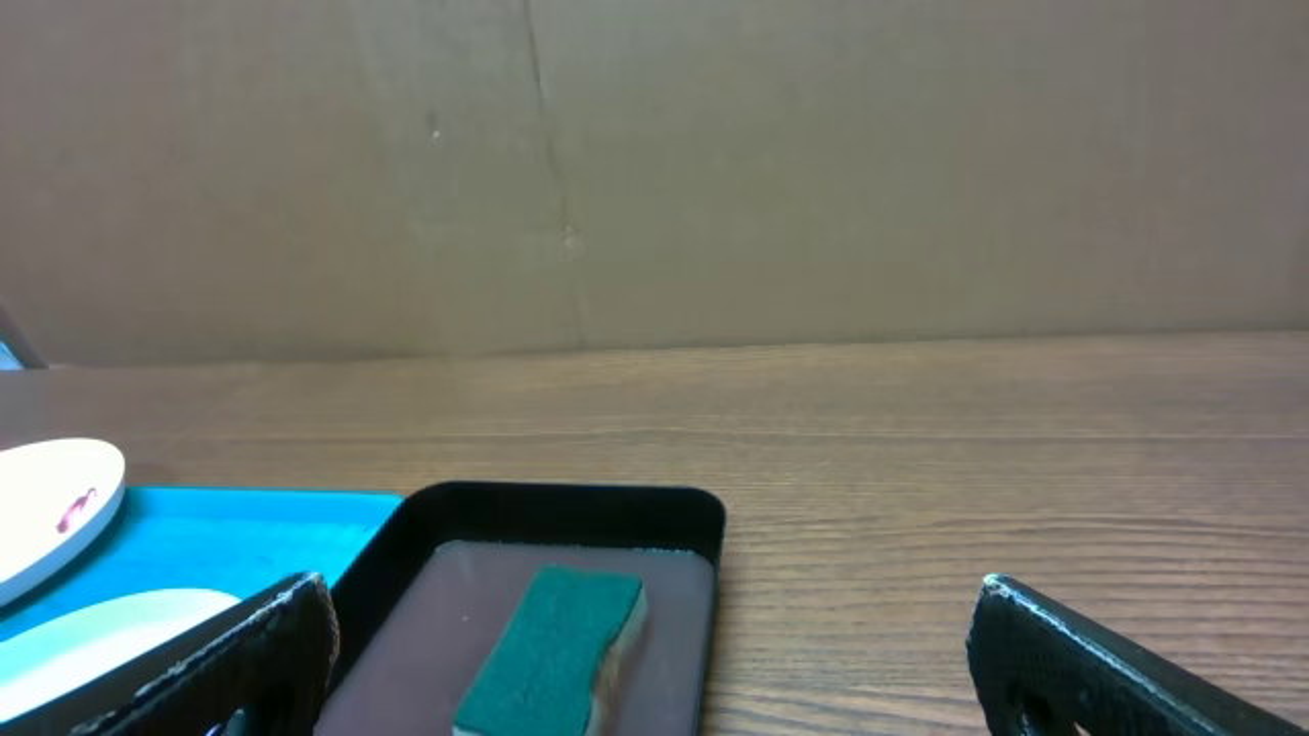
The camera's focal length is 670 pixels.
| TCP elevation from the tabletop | 184 millimeters |
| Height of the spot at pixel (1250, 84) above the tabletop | 196 millimeters |
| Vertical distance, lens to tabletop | 255 millimeters |
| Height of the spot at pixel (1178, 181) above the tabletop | 130 millimeters |
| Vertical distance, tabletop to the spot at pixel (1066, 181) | 136 millimeters |
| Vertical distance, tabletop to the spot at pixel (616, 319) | 33 millimeters |
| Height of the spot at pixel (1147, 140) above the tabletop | 163 millimeters |
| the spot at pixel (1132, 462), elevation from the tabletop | 0 millimeters |
